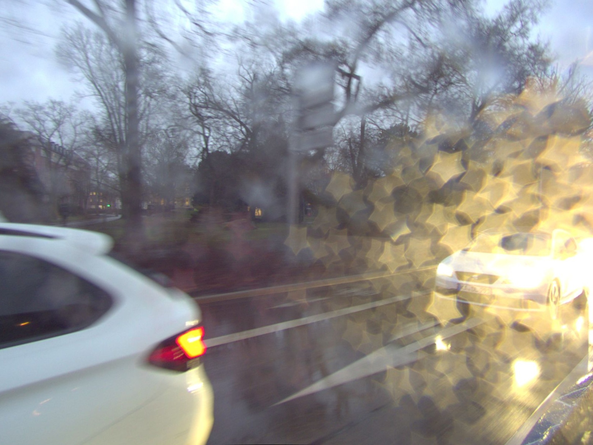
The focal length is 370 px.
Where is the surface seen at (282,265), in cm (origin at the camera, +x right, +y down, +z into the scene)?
(-33, 99, 891)

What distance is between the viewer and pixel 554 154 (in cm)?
2416

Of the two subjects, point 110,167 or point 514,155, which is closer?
point 514,155

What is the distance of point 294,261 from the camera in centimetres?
1045

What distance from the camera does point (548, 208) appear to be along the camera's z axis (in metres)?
29.1

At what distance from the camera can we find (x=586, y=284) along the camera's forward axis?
7.47m

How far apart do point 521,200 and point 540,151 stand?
130 inches

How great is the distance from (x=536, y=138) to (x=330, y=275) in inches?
899

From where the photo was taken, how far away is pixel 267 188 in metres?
39.2

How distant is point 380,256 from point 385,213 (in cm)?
224

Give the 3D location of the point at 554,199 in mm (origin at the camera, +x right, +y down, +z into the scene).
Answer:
(19247, -1671, 28901)

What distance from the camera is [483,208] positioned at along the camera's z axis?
70.8ft

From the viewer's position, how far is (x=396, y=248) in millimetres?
12630

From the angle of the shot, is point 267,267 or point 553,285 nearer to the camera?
point 553,285

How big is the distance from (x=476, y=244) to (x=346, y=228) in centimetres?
741

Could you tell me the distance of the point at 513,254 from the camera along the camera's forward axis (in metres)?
6.52

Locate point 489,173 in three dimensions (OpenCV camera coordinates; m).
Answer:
(14.08, -3.46, 27.97)

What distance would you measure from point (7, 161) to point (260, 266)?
35.8 meters

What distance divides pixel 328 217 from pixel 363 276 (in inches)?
180

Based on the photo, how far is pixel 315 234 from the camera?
14115mm

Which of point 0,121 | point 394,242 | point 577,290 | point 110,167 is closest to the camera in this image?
point 577,290

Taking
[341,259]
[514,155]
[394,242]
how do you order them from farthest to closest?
[514,155]
[394,242]
[341,259]
